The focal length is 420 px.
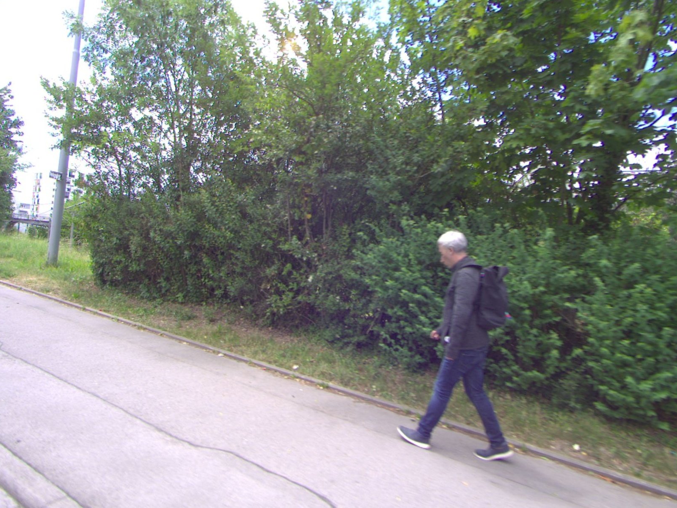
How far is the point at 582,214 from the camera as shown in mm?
7197

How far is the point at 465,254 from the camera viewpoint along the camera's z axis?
3.51 m

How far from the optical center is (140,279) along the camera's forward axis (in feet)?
29.2

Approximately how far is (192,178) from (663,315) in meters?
7.85

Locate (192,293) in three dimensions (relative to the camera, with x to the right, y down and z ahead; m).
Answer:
(-2.88, 0.75, 8.18)

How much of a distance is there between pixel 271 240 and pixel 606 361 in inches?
187

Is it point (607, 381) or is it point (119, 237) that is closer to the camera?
point (607, 381)

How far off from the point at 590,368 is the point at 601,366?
0.32 meters

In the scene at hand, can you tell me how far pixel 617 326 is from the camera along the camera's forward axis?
13.9 ft

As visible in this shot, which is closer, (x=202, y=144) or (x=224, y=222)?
(x=224, y=222)

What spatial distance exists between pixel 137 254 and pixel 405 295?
5.93 metres

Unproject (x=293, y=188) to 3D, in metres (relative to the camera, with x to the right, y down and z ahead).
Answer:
(-0.70, -0.96, 6.40)

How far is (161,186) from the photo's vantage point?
30.7 ft

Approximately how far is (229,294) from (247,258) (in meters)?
1.92

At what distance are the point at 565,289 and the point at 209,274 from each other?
595cm

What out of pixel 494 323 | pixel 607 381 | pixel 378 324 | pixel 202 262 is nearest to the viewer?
pixel 494 323

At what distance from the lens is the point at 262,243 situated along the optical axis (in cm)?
663

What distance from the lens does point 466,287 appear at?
328 centimetres

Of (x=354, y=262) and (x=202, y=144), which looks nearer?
(x=354, y=262)

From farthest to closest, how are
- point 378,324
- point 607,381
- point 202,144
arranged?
point 202,144, point 378,324, point 607,381

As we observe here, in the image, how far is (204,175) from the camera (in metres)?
8.97

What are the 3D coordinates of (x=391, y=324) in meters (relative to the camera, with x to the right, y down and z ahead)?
(0.75, 0.96, 5.93)

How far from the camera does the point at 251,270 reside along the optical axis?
6.79 meters
